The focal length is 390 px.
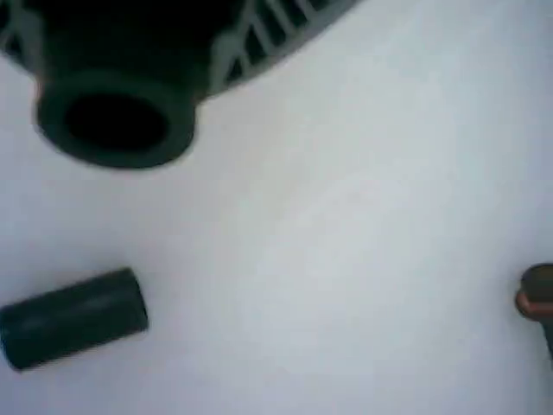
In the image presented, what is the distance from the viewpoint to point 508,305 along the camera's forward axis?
22.0 cm

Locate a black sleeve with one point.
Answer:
[76,319]

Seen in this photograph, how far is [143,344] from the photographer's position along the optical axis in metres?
0.230
